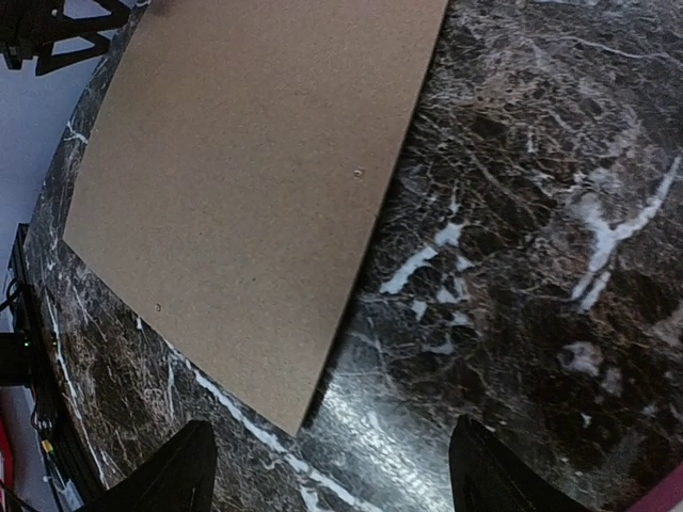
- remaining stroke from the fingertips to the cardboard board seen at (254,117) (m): 0.129
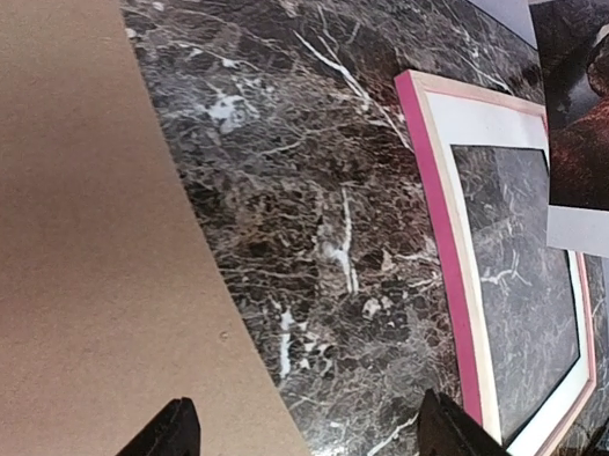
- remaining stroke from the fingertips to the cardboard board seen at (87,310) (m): 0.067
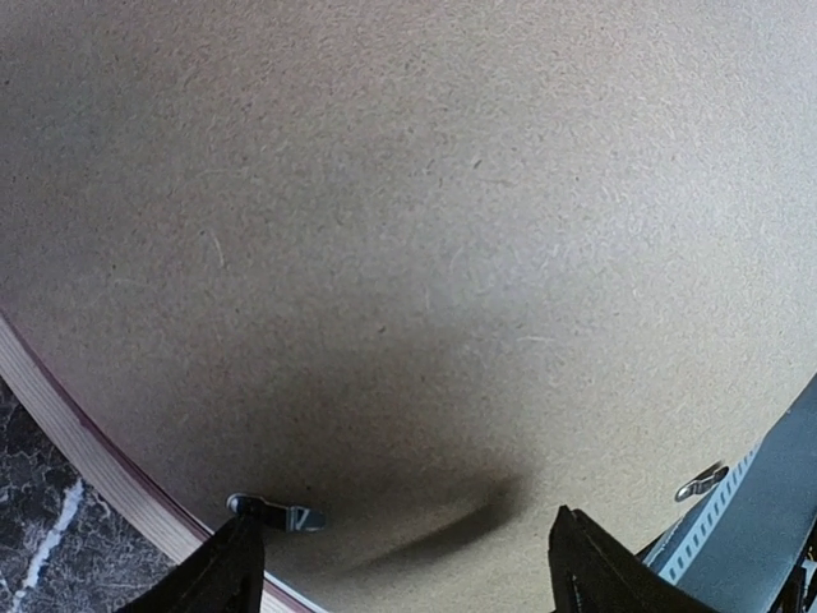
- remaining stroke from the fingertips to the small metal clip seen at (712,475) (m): 0.022
